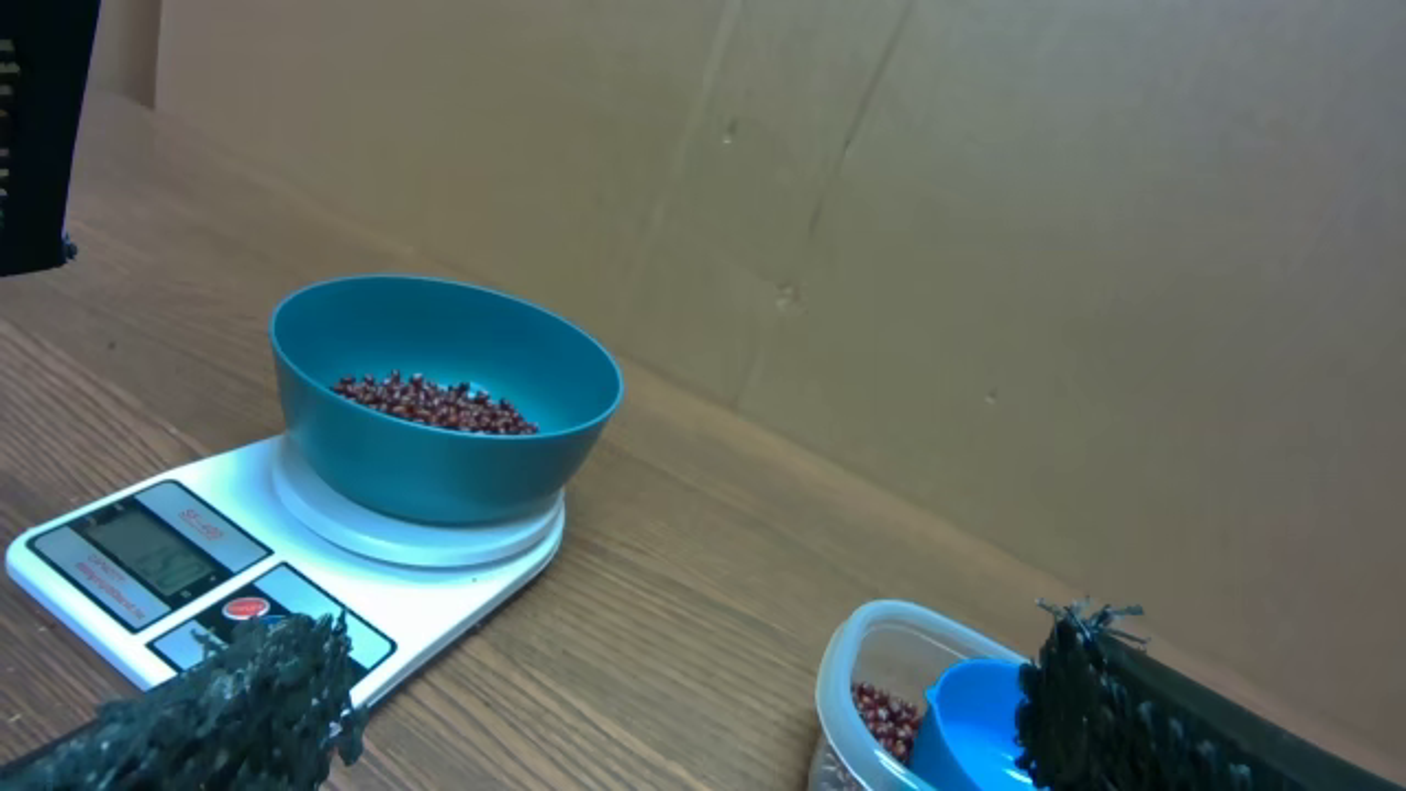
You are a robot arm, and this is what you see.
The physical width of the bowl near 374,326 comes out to fifteen centimetres.
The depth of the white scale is thirty centimetres.
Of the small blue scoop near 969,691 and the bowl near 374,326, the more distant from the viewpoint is the bowl.
